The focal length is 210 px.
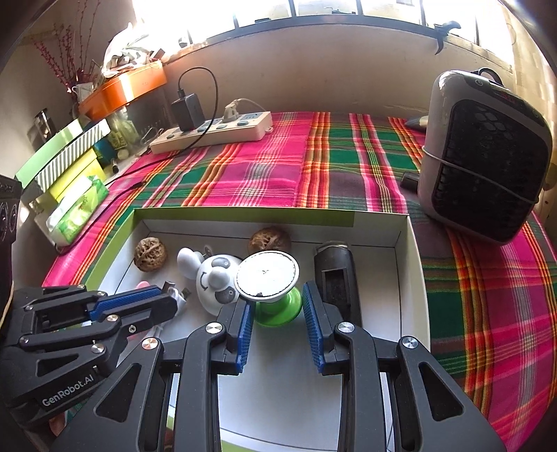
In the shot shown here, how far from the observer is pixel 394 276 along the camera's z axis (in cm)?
13.0

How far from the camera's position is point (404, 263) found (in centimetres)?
12.2

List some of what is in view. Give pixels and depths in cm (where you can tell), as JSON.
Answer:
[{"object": "grey heater", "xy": [484, 156]}, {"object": "black case", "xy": [336, 275], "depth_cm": 11.6}, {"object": "green tissue pack", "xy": [77, 212]}]

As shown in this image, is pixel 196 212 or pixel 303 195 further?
pixel 303 195

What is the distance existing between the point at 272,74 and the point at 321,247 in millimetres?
446

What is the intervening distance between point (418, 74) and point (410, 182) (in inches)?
12.70

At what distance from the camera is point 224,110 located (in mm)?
473

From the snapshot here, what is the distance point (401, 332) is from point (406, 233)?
0.207 ft

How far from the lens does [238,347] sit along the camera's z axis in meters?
0.072

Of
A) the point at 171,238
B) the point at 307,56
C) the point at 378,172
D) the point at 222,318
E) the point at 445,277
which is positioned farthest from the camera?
the point at 307,56

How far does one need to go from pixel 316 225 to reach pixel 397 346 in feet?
0.312

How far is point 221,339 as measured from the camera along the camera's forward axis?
0.243ft

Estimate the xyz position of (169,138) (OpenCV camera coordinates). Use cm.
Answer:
(-21.0, -18.5, 35.2)

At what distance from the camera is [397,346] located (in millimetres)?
65

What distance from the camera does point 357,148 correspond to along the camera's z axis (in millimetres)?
255

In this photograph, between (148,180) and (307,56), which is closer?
(148,180)

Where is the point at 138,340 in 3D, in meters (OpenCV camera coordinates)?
(-0.107, 0.083, 0.125)

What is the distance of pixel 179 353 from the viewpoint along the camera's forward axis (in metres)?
0.066
